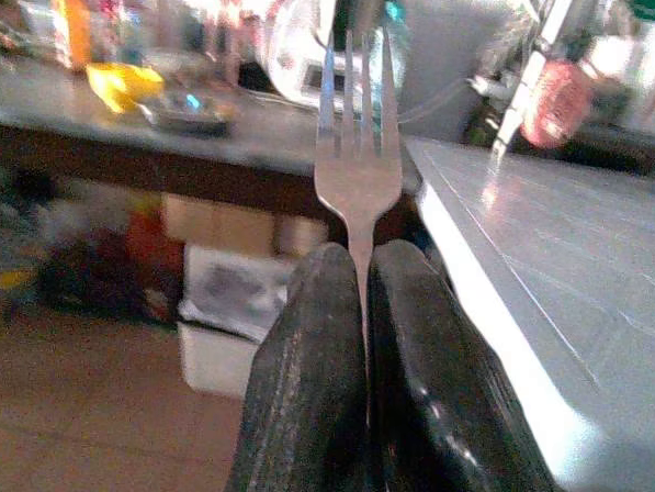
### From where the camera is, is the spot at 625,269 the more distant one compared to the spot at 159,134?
no

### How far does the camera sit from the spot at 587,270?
42.7 centimetres from the camera.

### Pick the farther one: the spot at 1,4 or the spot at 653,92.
I'd go with the spot at 1,4.

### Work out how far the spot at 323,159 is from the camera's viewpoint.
I'd estimate 12.5 centimetres.

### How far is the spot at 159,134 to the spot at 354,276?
Straight line: 63.3 centimetres.

